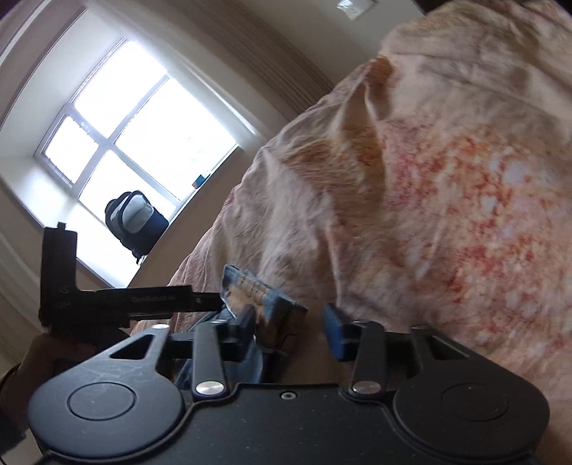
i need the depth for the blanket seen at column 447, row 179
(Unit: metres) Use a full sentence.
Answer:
By my estimate, the blanket seen at column 447, row 179 is 0.13 meters from the camera.
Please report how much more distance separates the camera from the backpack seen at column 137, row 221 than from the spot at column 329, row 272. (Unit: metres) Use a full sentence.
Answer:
Compared with the spot at column 329, row 272, the backpack seen at column 137, row 221 is farther from the lens by 1.32 meters.
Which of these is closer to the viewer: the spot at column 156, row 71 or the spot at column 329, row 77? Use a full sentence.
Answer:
When the spot at column 156, row 71 and the spot at column 329, row 77 are compared by distance to the camera, the closer is the spot at column 329, row 77.
